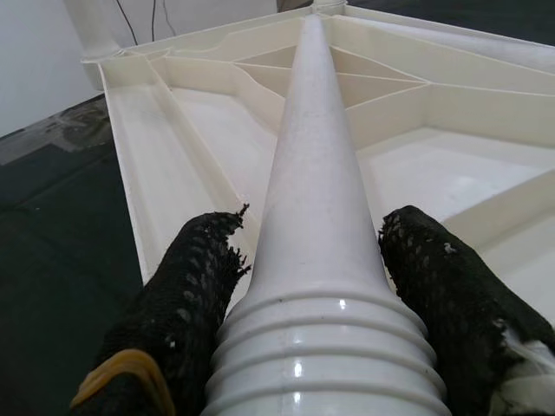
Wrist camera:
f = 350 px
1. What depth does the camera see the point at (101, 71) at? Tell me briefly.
Close to 37.5 cm.
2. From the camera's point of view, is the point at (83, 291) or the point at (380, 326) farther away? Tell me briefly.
The point at (83, 291).
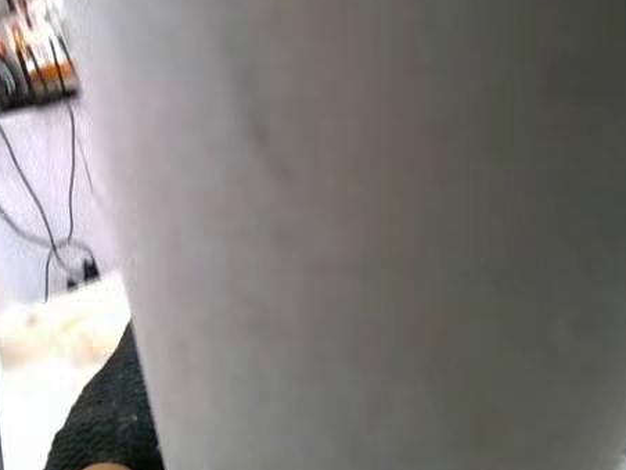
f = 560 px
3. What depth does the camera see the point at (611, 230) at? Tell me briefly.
Close to 4.8 cm.
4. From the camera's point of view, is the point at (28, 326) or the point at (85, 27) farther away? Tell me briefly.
The point at (28, 326).
